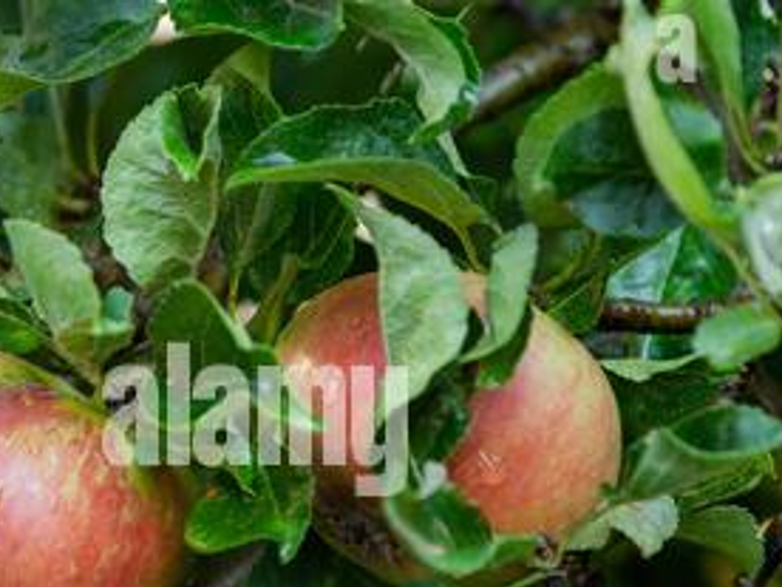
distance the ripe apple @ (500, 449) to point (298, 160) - 0.078 m
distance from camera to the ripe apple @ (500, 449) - 0.700 m
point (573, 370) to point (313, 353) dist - 0.058 m
